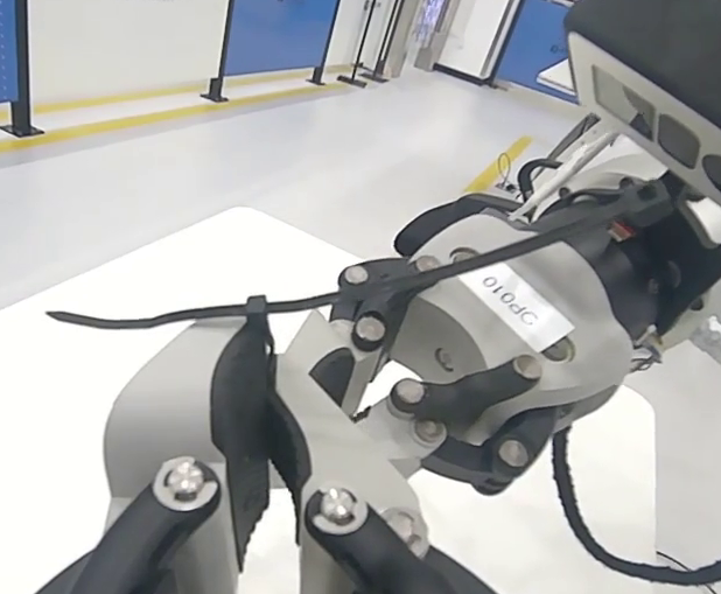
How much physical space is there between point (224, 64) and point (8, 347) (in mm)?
3288

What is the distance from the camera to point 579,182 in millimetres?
225

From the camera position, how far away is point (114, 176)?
7.339ft

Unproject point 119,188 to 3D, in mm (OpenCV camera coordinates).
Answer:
(-959, -445, 2166)

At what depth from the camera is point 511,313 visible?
18.4cm

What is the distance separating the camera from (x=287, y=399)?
111mm

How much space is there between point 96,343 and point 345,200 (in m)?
2.26

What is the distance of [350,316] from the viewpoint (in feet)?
0.60

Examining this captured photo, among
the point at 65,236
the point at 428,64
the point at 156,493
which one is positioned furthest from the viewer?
the point at 428,64

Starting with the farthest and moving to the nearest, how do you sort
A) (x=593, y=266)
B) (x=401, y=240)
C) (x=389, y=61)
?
(x=389, y=61)
(x=401, y=240)
(x=593, y=266)

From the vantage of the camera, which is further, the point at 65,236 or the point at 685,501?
the point at 65,236

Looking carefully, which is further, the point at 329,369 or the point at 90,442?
the point at 90,442

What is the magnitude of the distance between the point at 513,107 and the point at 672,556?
15.643 feet

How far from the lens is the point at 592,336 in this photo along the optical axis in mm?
184

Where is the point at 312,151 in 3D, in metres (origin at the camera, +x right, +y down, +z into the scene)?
(-0.265, -0.790, 3.123)

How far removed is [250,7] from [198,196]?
1.62 metres

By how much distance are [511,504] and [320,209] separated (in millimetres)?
2154

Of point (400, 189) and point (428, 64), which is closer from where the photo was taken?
point (400, 189)

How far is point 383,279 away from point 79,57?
274.9cm

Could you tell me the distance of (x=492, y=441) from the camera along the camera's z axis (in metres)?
0.17

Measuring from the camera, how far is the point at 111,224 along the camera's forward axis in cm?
192.1

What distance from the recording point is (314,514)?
0.08 m

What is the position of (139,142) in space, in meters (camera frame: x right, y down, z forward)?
(-1.040, -0.740, 2.588)
